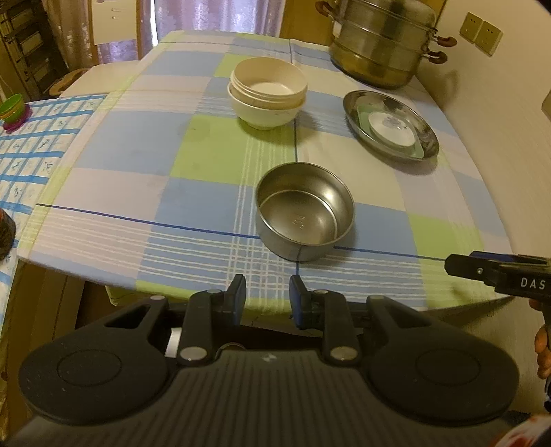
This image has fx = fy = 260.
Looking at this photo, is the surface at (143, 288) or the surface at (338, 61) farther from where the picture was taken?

the surface at (338, 61)

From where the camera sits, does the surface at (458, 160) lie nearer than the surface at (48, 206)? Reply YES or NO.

NO

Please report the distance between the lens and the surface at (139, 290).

9.9 inches

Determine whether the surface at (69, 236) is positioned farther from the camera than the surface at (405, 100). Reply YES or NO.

NO

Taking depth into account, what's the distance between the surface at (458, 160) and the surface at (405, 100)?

8.8 inches

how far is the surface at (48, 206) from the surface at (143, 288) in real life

8.4 inches

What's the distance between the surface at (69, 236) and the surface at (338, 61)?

27.8 inches

